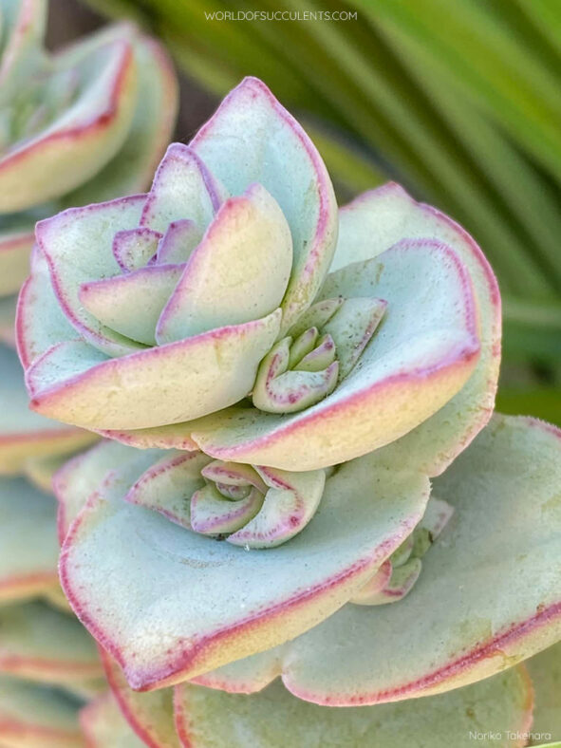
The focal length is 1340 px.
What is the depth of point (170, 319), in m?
0.201
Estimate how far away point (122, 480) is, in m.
0.246
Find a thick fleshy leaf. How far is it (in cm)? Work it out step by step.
Position in the image: (225, 581)
Edges: (77, 612), (419, 518)
Apparent span = √((419 − 77)² + (612 − 518)²) = 355 px
Real span ≈ 5.6 cm
Depth = focal length × real span ÷ apparent span = 1340 × 5.6 ÷ 355 = 21.1 cm
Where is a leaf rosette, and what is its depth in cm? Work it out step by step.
Position in the image: (261, 307)
Edges: (26, 284), (496, 329)
Apparent span = √((496 − 26)² + (329 − 284)²) = 472 px
Real span ≈ 7.4 cm
Depth = focal length × real span ÷ apparent span = 1340 × 7.4 ÷ 472 = 21.0 cm
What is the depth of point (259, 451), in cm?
20.0
